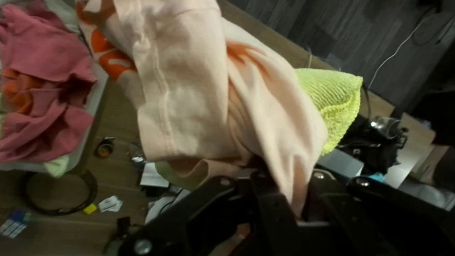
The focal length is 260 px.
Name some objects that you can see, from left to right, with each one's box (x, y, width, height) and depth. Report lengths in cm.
pink cloth garment: [0, 1, 96, 161], 42.2 cm
white plastic bin: [0, 63, 109, 109], 44.9 cm
rubik's cube: [0, 209, 30, 30], 80.7 cm
black cable coil: [19, 170, 79, 46], 88.2 cm
yellow square: [83, 204, 15, 10], 92.6 cm

